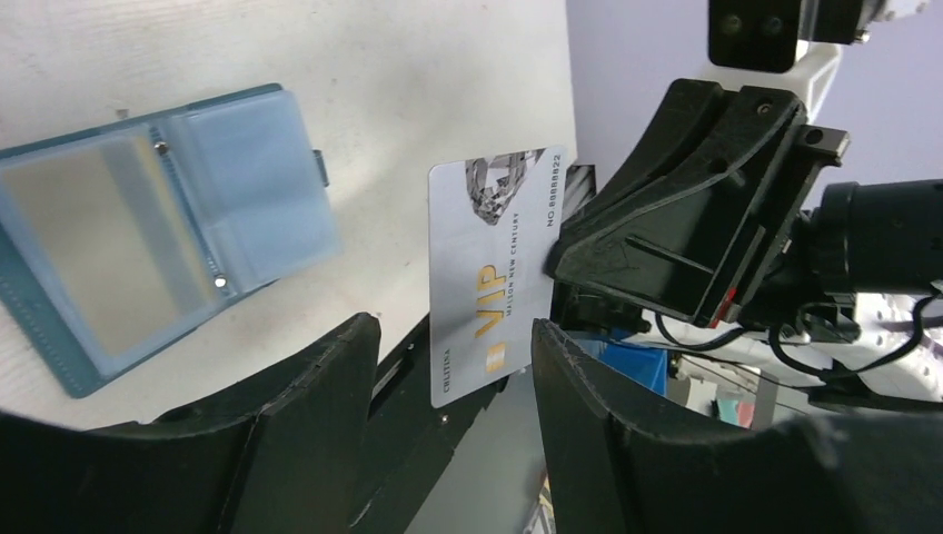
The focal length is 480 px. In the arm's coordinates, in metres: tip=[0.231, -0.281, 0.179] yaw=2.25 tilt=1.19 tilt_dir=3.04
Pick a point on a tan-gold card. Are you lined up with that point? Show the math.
Tan-gold card: at (105, 250)
Going straight down, the gripper lands at: (427, 323)
Error right in the picture ≈ -0.024 m
Error up in the picture ≈ 0.016 m
Picture right, in the arm's axes = (cos(yaw), sin(yaw)) = (cos(2.25), sin(2.25)) = (-0.628, 0.778)
Picture up, in the arm's axes = (-sin(yaw), cos(yaw)) = (-0.778, -0.628)
Move = error right × picture right + error up × picture up = -0.024 × (-0.628, 0.778) + 0.016 × (-0.778, -0.628) = (0.003, -0.029) m
New position = tip + move = (0.231, -0.281) + (0.003, -0.029) = (0.234, -0.310) m
Length of the move = √(0.003² + (-0.029)²) = 0.029 m
Lined up (within 0.02 m)? 0.029 ≥ 0.02, so no
